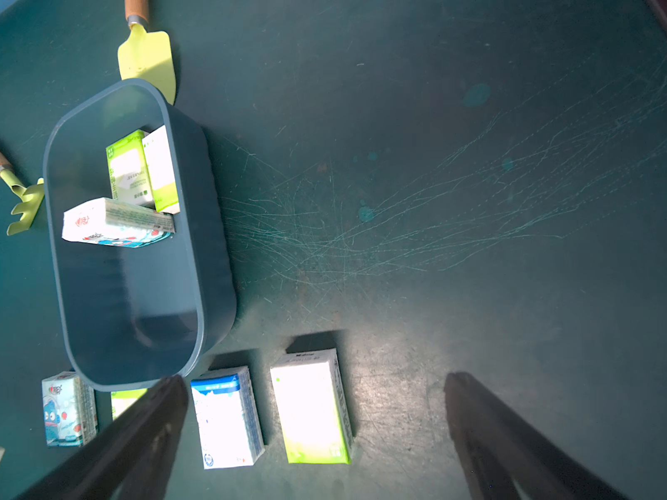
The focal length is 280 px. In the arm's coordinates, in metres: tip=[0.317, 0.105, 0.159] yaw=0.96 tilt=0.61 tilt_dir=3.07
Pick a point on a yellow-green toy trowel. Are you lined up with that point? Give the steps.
Yellow-green toy trowel: pixel (144, 53)
Where the gripper would land, going straight down: (370, 311)
Offset right in the picture ≈ -0.244 m
Offset up in the picture ≈ 0.247 m
Picture right, in the arm's axes = (cos(yaw), sin(yaw)) = (cos(0.96), sin(0.96)) = (0.574, 0.819)
Picture up, in the arm's axes = (-sin(yaw), cos(yaw)) = (-0.819, 0.574)
Move = offset right × picture right + offset up × picture up = -0.244 × (0.574, 0.819) + 0.247 × (-0.819, 0.574) = (-0.342, -0.058) m
Target = tip + move = (0.317, 0.105) + (-0.342, -0.058) = (-0.025, 0.047) m
Distance to move = √((-0.342)² + (-0.058)²) = 0.347 m
Lined up (within 0.02 m)? 0.347 ≥ 0.02, so no
